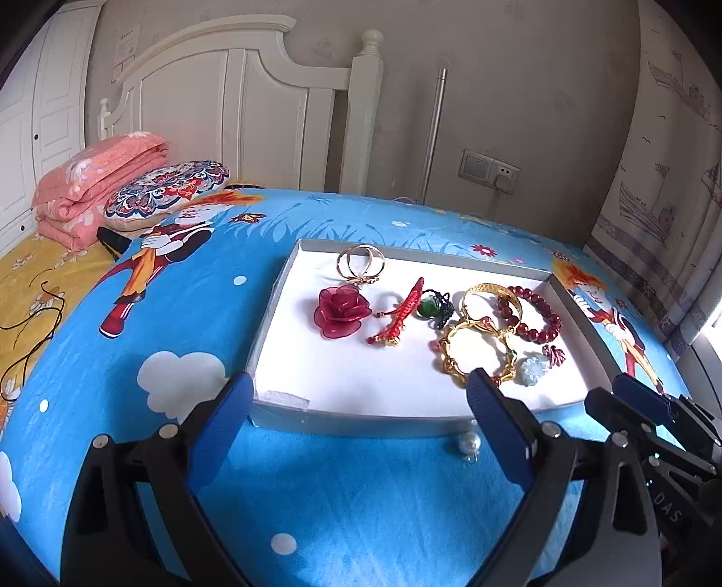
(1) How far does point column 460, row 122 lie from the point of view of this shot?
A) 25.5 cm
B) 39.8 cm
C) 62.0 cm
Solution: C
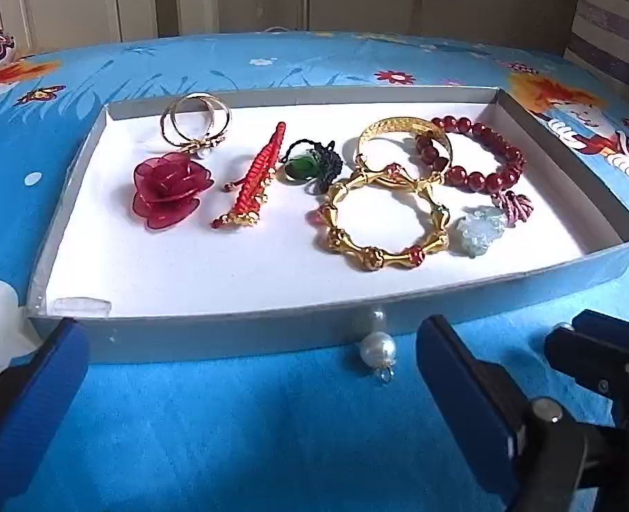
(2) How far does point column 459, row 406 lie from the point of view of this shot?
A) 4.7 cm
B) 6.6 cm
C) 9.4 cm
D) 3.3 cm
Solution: C
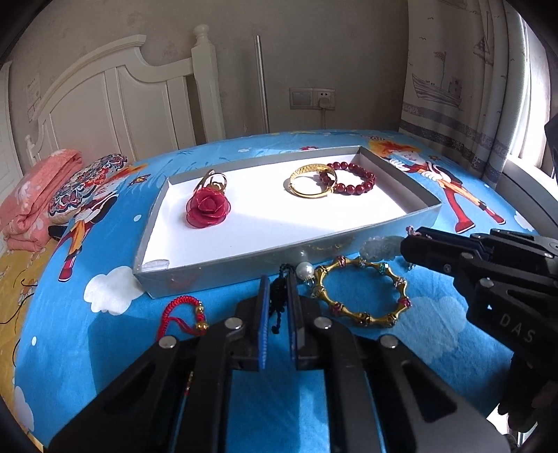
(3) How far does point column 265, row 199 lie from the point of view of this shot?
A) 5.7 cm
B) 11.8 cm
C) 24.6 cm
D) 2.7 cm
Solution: C
